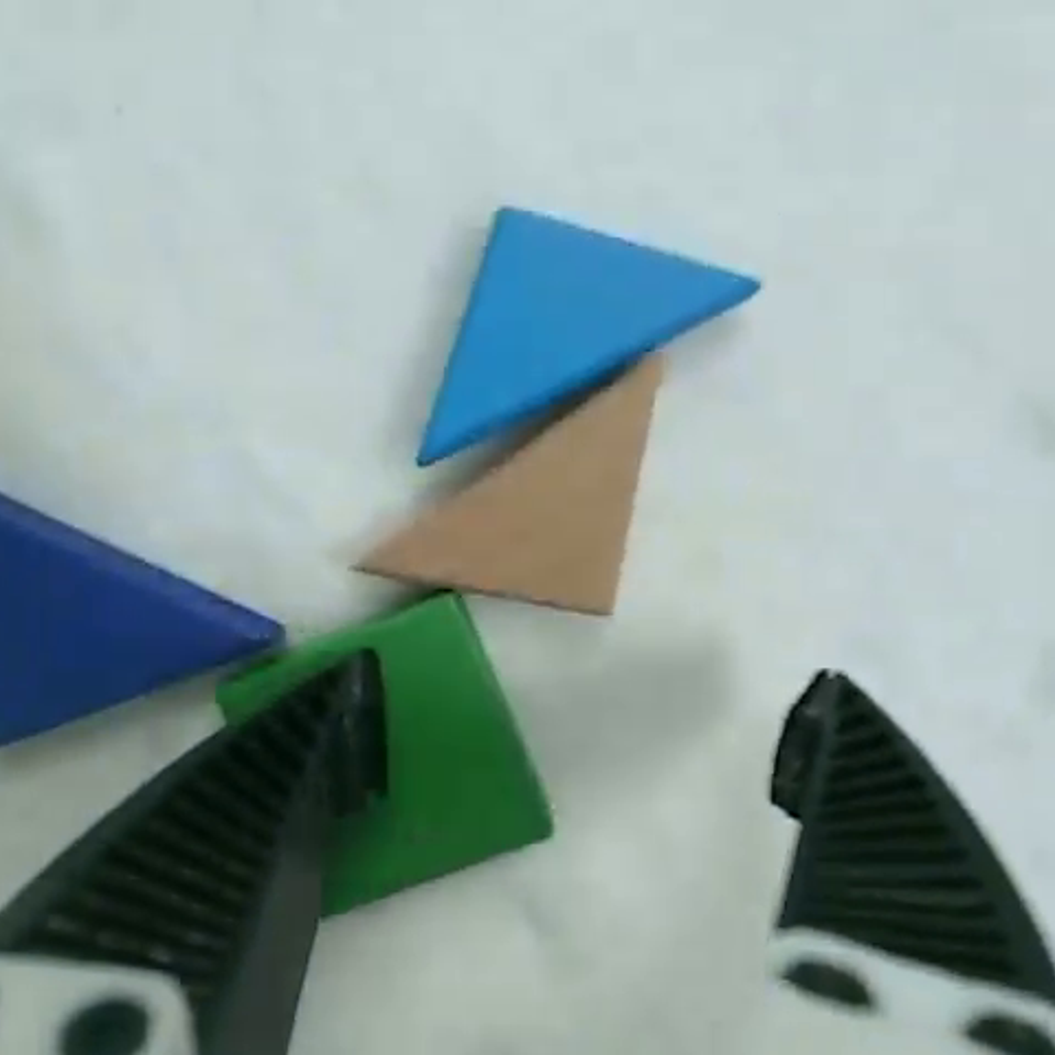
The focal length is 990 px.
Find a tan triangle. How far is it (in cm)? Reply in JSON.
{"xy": [537, 532], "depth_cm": 12.6}
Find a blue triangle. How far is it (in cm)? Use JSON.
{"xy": [42, 625], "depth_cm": 13.6}
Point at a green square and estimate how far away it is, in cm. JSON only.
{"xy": [462, 803], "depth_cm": 13.0}
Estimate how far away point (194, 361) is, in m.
0.14
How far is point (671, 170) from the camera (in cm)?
12.7
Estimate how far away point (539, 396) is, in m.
0.12
